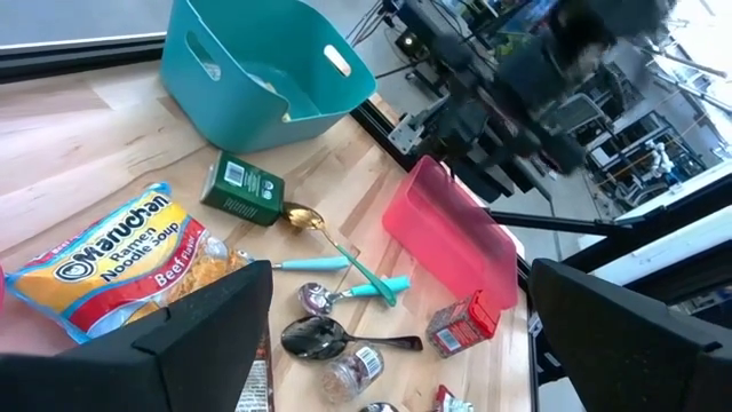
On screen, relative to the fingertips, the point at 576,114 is higher.
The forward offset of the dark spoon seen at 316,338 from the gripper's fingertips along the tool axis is 21.1 cm.
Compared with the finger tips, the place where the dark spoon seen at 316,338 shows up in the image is lower.
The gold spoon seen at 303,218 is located 35.3 cm from the end effector's fingertips.
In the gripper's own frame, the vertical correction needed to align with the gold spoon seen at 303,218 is 10.8 cm down.
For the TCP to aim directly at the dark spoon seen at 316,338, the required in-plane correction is 6.5 cm to the left and 19.4 cm down.
